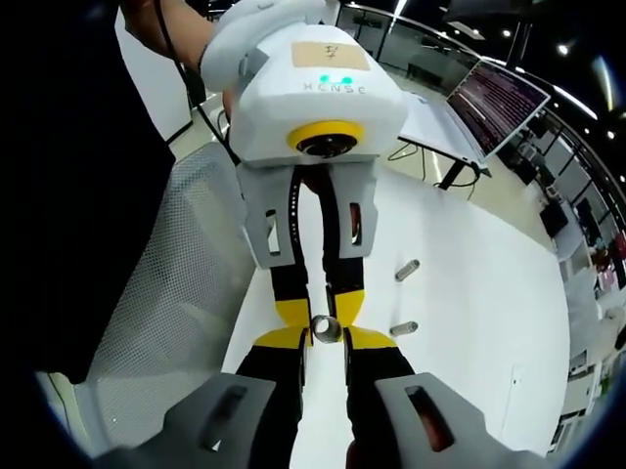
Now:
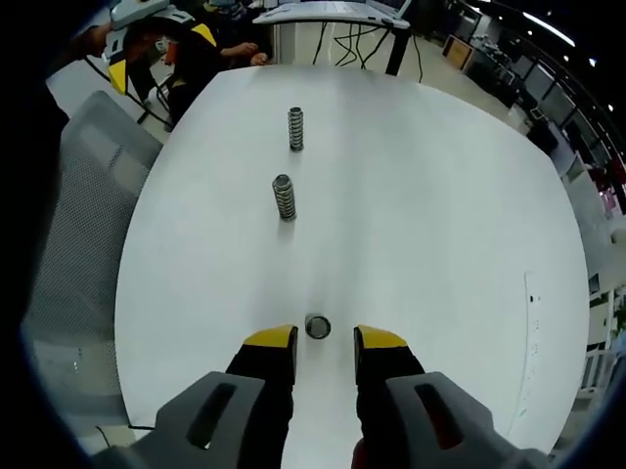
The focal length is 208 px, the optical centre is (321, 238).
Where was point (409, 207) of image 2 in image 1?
[456, 329]
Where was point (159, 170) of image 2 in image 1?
hidden
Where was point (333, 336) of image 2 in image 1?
hidden
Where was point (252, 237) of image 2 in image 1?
hidden
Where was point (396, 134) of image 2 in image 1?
[456, 268]
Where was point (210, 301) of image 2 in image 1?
[337, 386]
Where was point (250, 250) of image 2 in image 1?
hidden
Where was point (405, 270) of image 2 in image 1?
[447, 367]
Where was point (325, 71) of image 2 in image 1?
[409, 185]
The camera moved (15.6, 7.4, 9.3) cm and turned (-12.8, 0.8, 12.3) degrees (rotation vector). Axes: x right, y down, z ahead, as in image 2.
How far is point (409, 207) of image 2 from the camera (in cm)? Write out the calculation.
Same point in image 1: (456, 329)
Lens distortion: too large to triangulate
Estimated depth ≈ 21.5 cm
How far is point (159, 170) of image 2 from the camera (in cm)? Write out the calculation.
Same point in image 1: hidden, so can't triangulate
Estimated depth ≈ 21.4 cm
